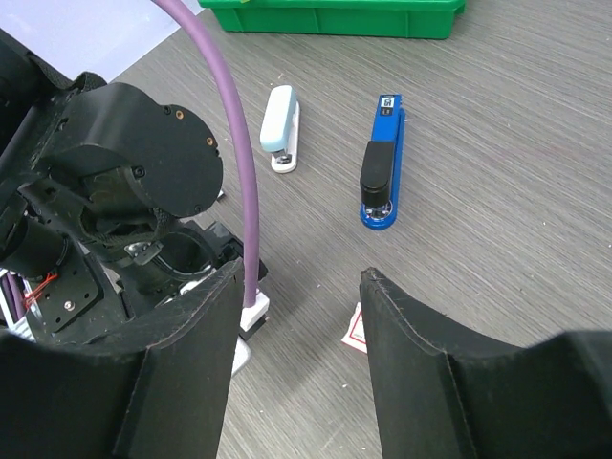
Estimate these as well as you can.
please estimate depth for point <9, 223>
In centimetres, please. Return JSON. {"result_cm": 36.0}
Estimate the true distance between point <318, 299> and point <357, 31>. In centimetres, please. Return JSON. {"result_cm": 36.4}
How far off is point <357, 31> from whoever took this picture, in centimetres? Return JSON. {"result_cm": 49.8}
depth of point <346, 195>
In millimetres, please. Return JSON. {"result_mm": 405}
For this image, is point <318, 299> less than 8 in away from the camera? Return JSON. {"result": false}
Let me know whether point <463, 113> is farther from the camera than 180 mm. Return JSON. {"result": true}
